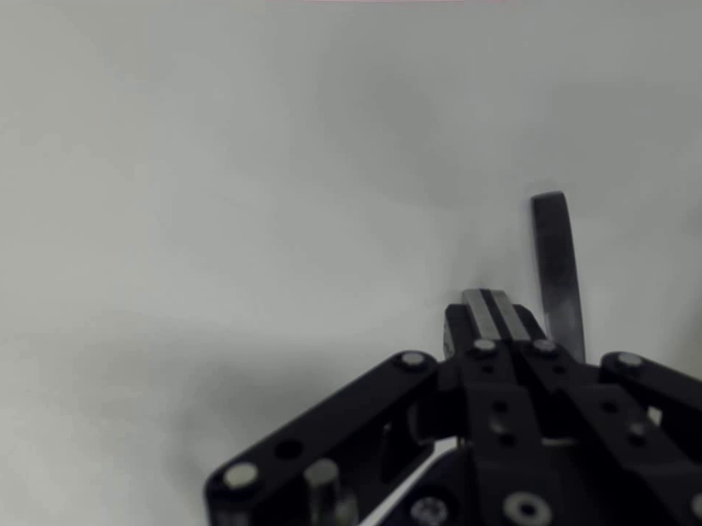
From the lens, the spot at pixel column 300, row 130 is about 15.1 cm away.
Looking through the camera, the spot at pixel column 132, row 81 is about 15.3 cm away.
Between the spot at pixel column 651, row 370 and the slim dark utensil seen at column 556, row 256, the one more in the foreground is the spot at pixel column 651, row 370.
Relative to the camera, the spot at pixel column 610, row 207 sits at a depth of 14.6 cm.
Measured from the camera, the spot at pixel column 369, row 67 is 14.1 cm away.
The depth of the spot at pixel column 644, row 291 is 15.4 cm.
The distance from the camera to the spot at pixel column 97, row 481 is 22.1 cm.
